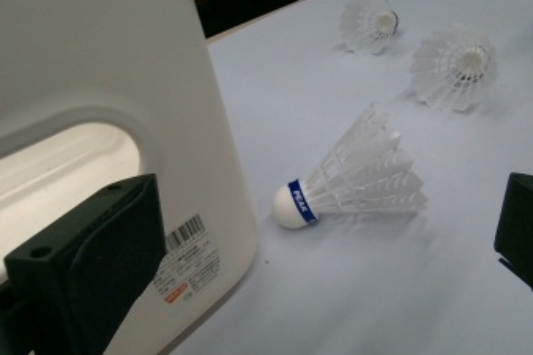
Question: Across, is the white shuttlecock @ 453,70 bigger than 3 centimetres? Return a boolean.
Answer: True

